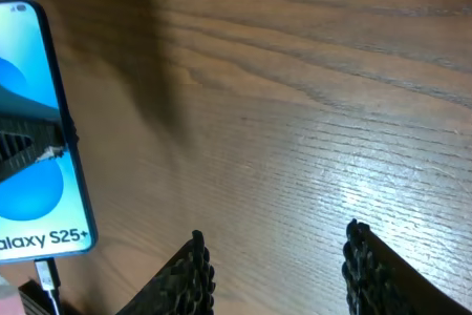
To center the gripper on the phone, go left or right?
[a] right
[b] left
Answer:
[b] left
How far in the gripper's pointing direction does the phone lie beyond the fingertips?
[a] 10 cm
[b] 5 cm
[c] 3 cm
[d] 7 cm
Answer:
[a] 10 cm
